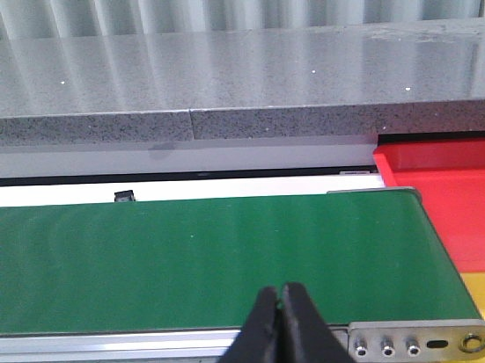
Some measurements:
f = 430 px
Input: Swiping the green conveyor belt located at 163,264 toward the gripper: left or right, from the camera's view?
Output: right
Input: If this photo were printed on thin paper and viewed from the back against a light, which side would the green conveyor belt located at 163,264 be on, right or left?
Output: right
